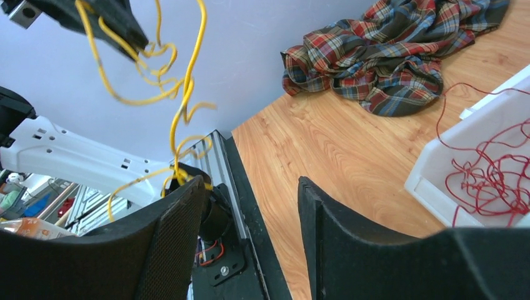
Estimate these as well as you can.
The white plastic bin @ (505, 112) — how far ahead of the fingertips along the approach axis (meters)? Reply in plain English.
The fingertips would draw level with the white plastic bin @ (505, 112) after a forward move of 0.146 m.
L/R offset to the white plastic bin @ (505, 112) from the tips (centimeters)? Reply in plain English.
The lateral shift required before the jaws line up with the white plastic bin @ (505, 112) is 28.1 cm to the right.
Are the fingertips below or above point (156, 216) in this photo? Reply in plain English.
The fingertips appear above point (156, 216) in the photo.
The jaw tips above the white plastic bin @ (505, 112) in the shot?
No.
